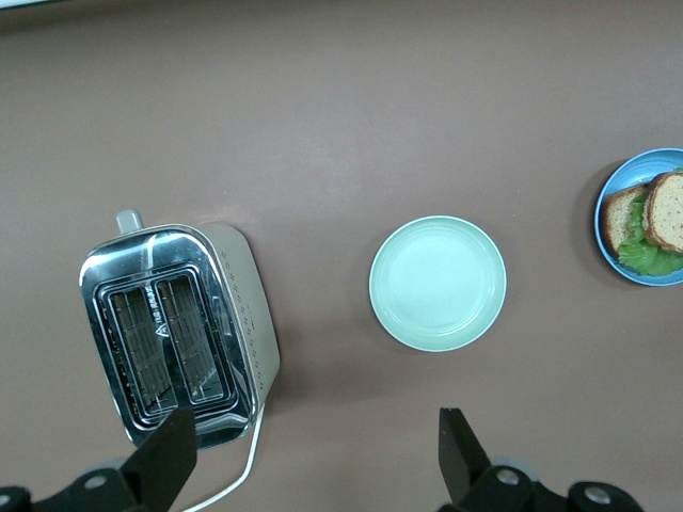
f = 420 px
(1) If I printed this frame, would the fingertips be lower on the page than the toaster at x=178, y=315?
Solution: Yes.
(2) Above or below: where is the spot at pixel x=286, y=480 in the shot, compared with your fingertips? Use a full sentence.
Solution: In the shot, the spot at pixel x=286, y=480 is below the fingertips.
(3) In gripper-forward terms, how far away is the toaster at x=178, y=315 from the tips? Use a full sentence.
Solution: Along the tool axis, the toaster at x=178, y=315 sits beyond the tool tip by 29.2 centimetres.
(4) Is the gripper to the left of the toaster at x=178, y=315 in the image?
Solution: no
